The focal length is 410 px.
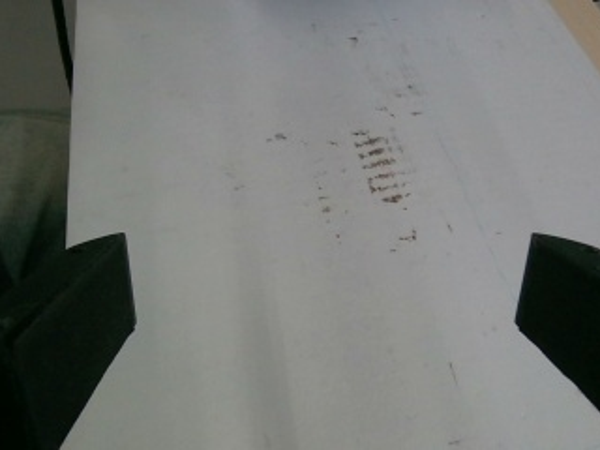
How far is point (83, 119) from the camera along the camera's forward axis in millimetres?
314

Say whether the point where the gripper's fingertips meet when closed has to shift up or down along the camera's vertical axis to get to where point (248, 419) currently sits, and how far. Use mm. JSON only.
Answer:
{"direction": "down", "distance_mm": 106}

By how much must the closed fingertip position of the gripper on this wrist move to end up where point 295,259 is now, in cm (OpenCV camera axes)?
(-0.9, 1.8, 17.1)

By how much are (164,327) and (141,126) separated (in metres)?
0.161

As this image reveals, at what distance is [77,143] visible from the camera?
0.304 metres

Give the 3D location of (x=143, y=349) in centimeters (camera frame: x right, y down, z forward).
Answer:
(-9.5, 7.6, 24.5)

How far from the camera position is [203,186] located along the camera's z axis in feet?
0.986

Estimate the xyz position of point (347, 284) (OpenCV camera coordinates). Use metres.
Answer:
(0.033, 0.040, 0.281)

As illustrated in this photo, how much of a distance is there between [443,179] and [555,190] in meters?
0.097

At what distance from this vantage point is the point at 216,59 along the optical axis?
0.360 m

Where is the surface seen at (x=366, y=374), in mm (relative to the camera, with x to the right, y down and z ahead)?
(41, 93, 255)

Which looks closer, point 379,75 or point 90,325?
point 90,325

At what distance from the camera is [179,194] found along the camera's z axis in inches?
11.63

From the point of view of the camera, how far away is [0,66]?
1.135 metres

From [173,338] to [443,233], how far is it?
0.205 meters

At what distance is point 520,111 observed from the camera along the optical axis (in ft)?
1.238

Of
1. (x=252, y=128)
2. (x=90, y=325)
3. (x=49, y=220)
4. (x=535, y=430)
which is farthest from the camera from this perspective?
(x=49, y=220)

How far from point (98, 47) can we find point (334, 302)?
297 millimetres

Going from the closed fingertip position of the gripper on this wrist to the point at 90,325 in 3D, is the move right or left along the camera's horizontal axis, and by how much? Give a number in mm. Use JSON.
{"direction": "left", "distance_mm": 44}

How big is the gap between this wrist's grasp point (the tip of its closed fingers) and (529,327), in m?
0.053

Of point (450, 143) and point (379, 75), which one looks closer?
point (450, 143)

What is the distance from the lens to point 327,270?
28.3 centimetres

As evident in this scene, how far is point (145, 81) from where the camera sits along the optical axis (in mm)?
339

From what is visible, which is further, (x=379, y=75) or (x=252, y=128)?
(x=379, y=75)

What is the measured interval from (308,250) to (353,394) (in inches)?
3.86

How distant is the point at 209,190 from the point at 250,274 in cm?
7.2

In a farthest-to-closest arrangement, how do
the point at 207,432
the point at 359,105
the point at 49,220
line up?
the point at 49,220, the point at 359,105, the point at 207,432
